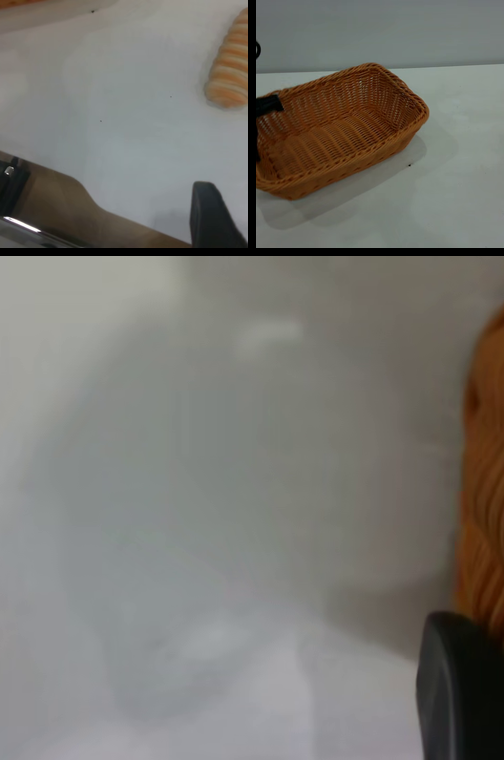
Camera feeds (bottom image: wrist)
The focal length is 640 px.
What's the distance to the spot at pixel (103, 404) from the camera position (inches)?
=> The camera sees the spot at pixel (103, 404) at a depth of 5.2 in.
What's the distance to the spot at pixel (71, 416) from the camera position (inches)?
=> The camera sees the spot at pixel (71, 416) at a depth of 5.2 in.
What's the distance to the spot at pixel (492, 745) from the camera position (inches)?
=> The camera sees the spot at pixel (492, 745) at a depth of 3.4 in.
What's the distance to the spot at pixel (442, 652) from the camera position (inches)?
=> The camera sees the spot at pixel (442, 652) at a depth of 4.4 in.
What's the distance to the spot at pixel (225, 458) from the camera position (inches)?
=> The camera sees the spot at pixel (225, 458) at a depth of 5.5 in.
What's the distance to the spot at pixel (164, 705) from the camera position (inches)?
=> The camera sees the spot at pixel (164, 705) at a depth of 6.1 in.
